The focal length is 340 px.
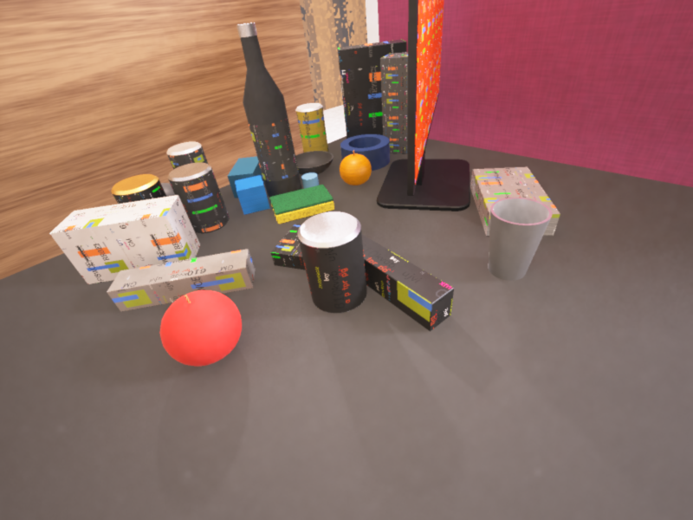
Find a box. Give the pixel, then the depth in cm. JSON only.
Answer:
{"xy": [406, 285], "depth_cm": 39.1}

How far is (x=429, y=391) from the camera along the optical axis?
33.3cm

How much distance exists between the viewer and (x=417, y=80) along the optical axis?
36.6cm

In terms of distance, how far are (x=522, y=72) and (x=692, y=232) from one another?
1.558 feet

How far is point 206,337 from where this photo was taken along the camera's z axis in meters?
0.344

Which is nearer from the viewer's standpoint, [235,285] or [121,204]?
[235,285]

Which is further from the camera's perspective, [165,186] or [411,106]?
[165,186]

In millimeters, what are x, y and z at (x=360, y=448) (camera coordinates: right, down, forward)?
(13, 166, 297)

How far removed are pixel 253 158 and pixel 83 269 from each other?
405mm

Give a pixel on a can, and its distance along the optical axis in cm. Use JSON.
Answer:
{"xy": [199, 196], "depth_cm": 58.2}

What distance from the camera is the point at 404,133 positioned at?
0.803 m

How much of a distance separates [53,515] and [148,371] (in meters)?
0.137

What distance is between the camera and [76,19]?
27.53 inches

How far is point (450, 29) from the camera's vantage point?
2.679ft

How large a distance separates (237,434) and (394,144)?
715 mm

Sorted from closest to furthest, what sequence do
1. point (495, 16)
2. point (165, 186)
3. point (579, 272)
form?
point (579, 272)
point (165, 186)
point (495, 16)

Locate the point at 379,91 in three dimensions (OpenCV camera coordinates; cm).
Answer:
(8.2, -41.3, 82.8)

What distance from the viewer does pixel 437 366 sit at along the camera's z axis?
355 mm

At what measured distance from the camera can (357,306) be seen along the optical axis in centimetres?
42.8
